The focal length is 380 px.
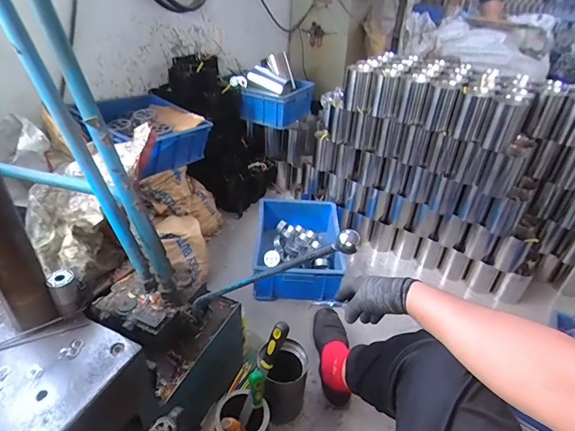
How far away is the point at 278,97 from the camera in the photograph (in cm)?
156.1

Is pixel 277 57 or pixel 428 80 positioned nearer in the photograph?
pixel 428 80

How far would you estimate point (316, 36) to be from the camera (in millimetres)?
2408

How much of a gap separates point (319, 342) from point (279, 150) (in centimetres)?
95.7

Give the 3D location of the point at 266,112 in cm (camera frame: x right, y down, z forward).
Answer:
(-9.0, -44.1, 160.9)

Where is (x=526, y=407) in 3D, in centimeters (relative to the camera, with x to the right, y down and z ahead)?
(27.8, 22.4, 43.8)

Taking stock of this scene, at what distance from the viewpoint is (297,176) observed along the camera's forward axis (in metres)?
1.722

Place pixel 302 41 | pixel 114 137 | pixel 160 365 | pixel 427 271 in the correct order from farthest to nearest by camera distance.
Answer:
1. pixel 302 41
2. pixel 427 271
3. pixel 114 137
4. pixel 160 365

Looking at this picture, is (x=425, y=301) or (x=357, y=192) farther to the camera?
(x=357, y=192)

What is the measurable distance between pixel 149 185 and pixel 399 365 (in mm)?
910

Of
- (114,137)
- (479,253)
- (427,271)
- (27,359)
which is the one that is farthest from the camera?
(427,271)

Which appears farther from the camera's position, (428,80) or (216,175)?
(216,175)

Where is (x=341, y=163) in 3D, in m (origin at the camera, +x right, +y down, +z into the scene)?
(0.202, -0.193, 1.404)

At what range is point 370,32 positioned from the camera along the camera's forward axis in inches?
98.48

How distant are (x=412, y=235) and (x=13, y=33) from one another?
4.045 ft

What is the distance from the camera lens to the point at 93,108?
55.0cm

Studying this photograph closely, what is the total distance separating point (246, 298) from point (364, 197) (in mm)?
584

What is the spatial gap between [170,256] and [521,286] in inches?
44.45

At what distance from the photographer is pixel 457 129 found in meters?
1.107

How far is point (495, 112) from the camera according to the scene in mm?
1011

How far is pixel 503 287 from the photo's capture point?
4.119 ft

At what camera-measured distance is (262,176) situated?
5.358ft

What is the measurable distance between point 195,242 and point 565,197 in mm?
1164
